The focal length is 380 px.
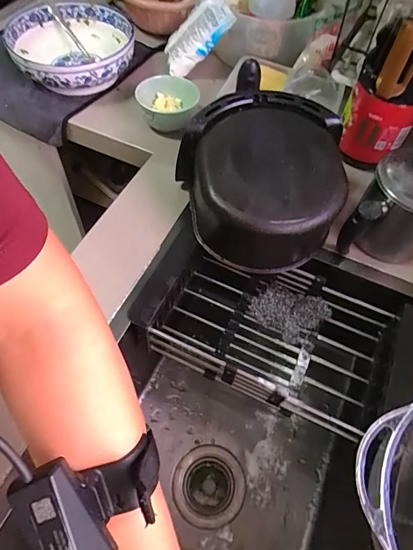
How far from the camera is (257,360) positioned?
55.1cm

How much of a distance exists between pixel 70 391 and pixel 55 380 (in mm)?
11

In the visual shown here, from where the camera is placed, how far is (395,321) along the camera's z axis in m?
0.556

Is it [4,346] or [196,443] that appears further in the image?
[196,443]

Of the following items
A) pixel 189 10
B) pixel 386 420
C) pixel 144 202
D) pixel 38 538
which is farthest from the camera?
pixel 189 10

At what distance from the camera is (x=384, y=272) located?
556mm

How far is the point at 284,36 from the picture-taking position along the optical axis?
717mm

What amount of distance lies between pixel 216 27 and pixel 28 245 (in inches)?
26.52

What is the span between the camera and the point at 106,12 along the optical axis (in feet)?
2.450

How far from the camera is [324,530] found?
1.759 ft

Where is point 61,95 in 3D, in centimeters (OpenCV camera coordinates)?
(-26.8, -33.1, 70.4)

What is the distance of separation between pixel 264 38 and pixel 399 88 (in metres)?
0.284

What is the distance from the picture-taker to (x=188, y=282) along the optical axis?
60.5cm

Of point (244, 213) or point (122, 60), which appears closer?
point (244, 213)

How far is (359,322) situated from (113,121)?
53.0 centimetres

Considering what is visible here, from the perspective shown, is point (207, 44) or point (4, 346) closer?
point (4, 346)

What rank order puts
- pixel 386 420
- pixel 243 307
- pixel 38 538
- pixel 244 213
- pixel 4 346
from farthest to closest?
pixel 243 307
pixel 244 213
pixel 386 420
pixel 4 346
pixel 38 538

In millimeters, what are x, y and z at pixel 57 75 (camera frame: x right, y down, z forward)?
(-251, -335, 642)

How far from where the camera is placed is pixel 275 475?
0.585 meters

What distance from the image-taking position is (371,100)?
0.572m

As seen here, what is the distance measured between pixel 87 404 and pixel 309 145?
0.434 metres

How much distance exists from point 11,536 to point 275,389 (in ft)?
1.335

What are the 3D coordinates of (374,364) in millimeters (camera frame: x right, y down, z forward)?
(246, 131, 559)
